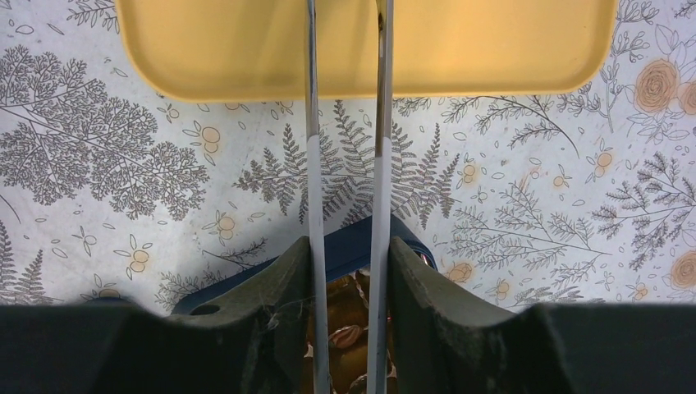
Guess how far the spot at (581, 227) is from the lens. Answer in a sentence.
The depth of the spot at (581, 227) is 29.6cm.
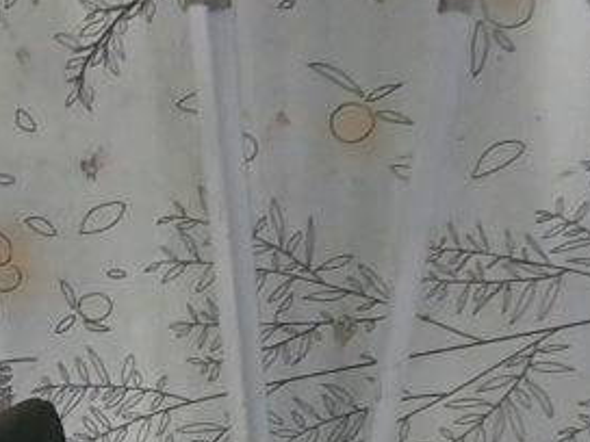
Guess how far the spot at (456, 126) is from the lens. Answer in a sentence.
The depth of the spot at (456, 126) is 18.5cm.
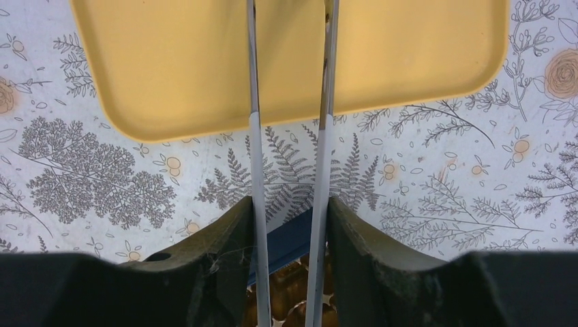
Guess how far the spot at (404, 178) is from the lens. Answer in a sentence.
The depth of the spot at (404, 178) is 25.6cm.
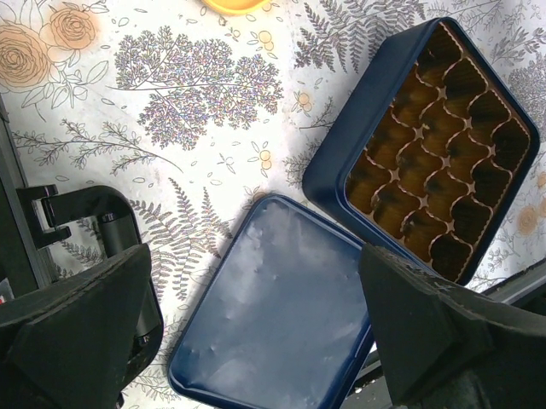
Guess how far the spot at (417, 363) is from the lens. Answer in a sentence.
The depth of the spot at (417, 363) is 9.7cm.
